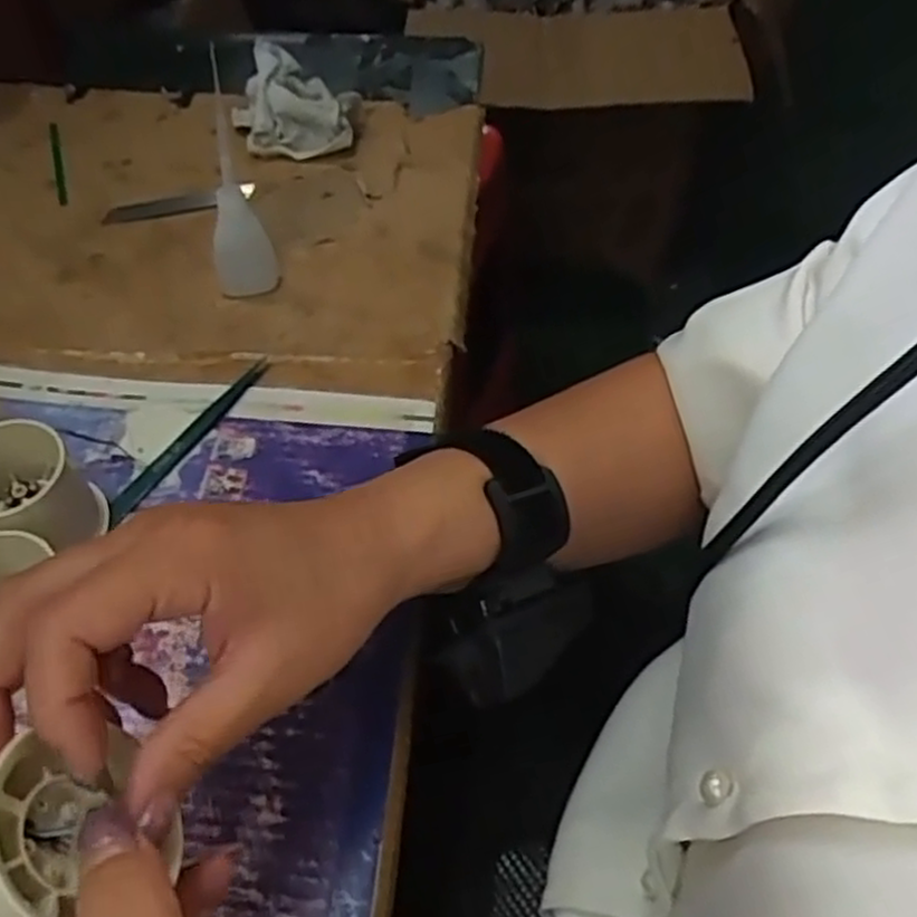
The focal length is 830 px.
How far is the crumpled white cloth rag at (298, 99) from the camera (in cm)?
58.5
